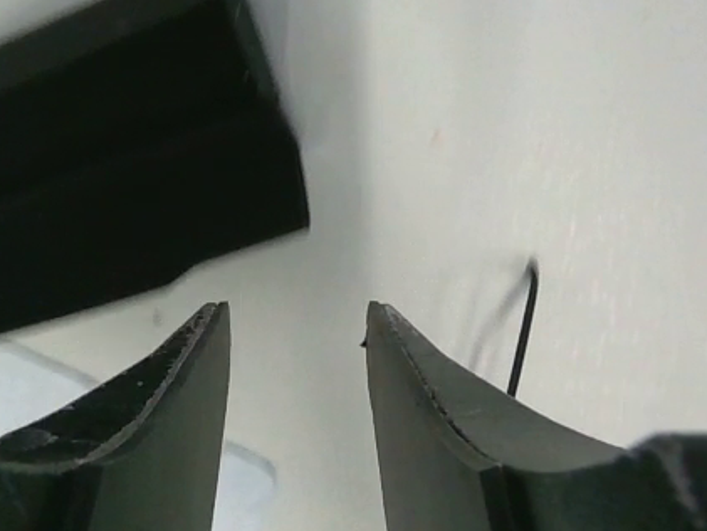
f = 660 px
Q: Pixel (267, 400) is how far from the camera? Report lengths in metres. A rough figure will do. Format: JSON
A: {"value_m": 0.28}
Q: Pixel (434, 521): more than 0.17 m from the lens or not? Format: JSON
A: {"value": false}
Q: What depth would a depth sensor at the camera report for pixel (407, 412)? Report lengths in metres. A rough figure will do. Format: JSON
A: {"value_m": 0.10}
